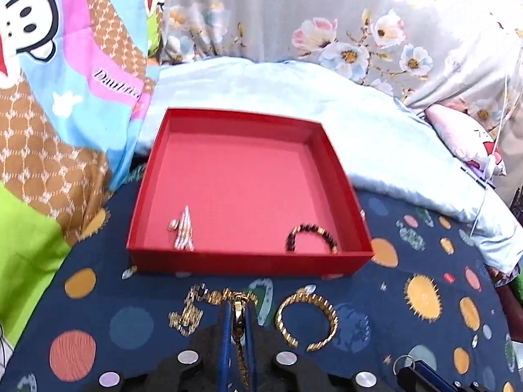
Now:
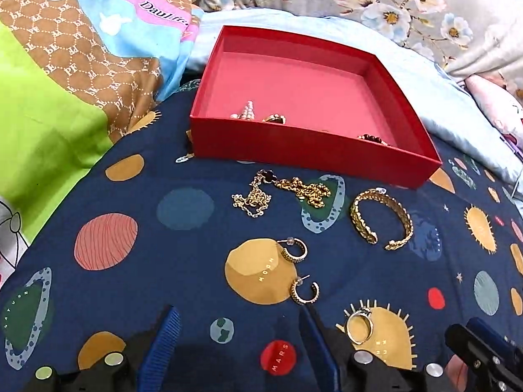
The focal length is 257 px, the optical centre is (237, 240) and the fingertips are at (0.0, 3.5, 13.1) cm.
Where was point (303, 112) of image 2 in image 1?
[241, 204]
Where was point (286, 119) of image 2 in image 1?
[220, 228]
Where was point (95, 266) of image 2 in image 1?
[67, 377]
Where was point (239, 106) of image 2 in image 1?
[178, 210]
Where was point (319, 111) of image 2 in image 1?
[258, 200]
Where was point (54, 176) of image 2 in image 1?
[23, 288]
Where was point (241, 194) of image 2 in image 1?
[177, 312]
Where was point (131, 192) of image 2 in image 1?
[87, 310]
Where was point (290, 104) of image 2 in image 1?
[230, 196]
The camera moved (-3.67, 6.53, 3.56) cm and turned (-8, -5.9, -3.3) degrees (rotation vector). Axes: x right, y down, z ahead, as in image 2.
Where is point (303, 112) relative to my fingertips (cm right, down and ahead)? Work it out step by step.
Same point in image 1: (241, 204)
Lens distortion: too large to triangulate
Estimated depth ≈ 25.8 cm
Right of the camera ≈ 7.5 cm
Down from the camera ≈ -14.6 cm
From the fingertips = (right, down, depth) − fingertips = (7.5, -14.6, 25.8) − (0.0, 3.5, 13.1) = (7.5, -18.1, 12.7) cm
Is that point where the fingertips would close? no
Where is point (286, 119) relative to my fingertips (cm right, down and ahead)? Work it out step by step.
Same point in image 1: (220, 228)
Lens distortion: too large to triangulate
Estimated depth ≈ 24.9 cm
Right of the camera ≈ 5.3 cm
Down from the camera ≈ -12.9 cm
From the fingertips = (right, down, depth) − fingertips = (5.3, -12.9, 24.9) − (0.0, 3.5, 13.1) = (5.3, -16.4, 11.8) cm
Is that point where the fingertips would close? no
